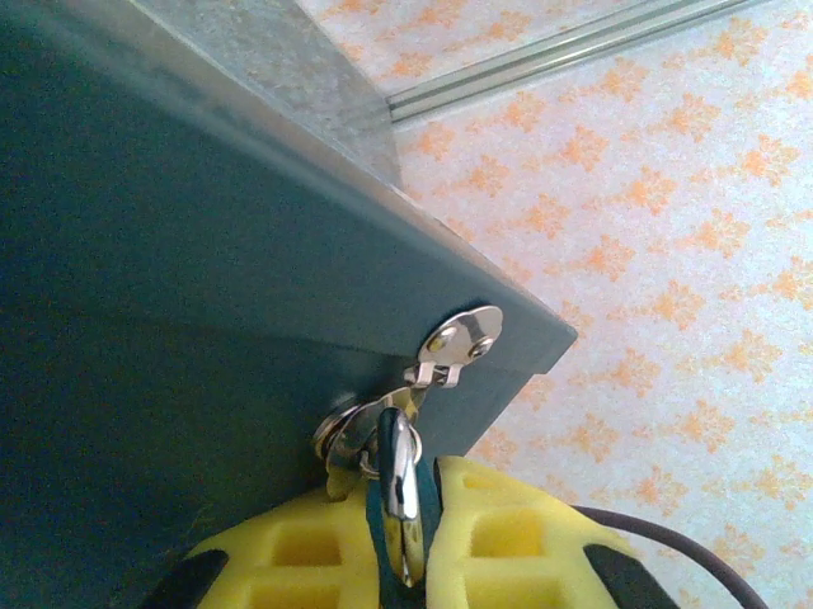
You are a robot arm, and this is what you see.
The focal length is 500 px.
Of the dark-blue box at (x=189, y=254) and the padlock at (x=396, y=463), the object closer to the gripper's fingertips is the padlock.
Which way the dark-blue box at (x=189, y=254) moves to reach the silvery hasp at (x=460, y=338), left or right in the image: right.
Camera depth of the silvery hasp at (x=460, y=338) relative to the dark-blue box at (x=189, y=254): farther.
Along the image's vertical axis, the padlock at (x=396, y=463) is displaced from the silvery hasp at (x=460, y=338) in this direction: down.
